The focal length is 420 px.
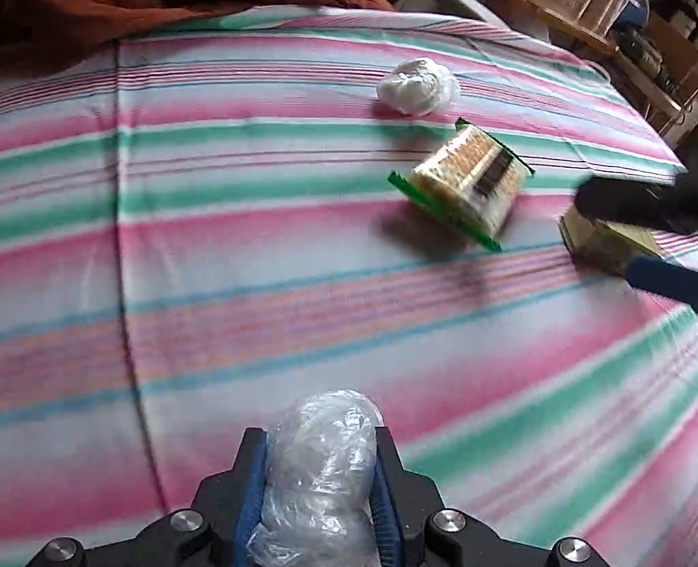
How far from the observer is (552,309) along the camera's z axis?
20.6 cm

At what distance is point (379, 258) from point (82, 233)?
5.03 inches

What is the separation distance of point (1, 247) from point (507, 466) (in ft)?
0.739

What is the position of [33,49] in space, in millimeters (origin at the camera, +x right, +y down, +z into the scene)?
(-221, -182, 207)

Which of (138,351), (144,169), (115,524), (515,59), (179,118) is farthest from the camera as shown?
(515,59)

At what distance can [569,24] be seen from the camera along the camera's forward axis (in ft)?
2.545

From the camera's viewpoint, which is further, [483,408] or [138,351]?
[483,408]

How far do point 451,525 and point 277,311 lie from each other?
0.103 metres

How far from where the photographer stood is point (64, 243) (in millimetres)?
141

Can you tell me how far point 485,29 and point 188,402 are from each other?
478 millimetres

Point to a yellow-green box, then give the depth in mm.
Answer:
(600, 242), 231 mm

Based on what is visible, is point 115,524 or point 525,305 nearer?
point 115,524

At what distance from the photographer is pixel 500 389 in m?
0.166

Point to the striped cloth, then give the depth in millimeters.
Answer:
(111, 276), 140 millimeters

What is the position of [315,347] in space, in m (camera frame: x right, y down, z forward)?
(-0.012, 0.023, 0.151)

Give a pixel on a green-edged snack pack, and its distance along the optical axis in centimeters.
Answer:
[464, 181], 21.0 centimeters

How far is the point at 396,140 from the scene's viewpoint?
24.5cm

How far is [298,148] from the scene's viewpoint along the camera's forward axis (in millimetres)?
212

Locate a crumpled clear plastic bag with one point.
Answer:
(324, 516)

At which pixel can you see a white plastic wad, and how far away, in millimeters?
(417, 85), 250 millimeters

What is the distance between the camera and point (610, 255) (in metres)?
0.238

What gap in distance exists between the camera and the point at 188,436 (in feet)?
0.389
